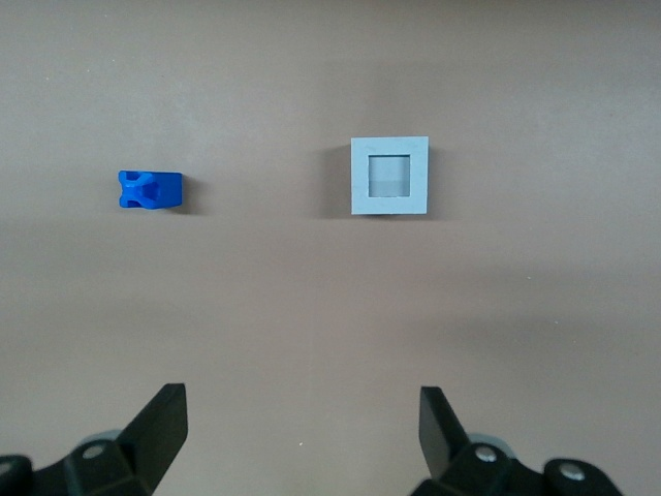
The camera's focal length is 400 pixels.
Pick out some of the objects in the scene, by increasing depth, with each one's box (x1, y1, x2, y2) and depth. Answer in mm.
1. blue plastic block: [351, 136, 429, 215], 489 mm
2. blue plastic block: [119, 171, 183, 210], 502 mm

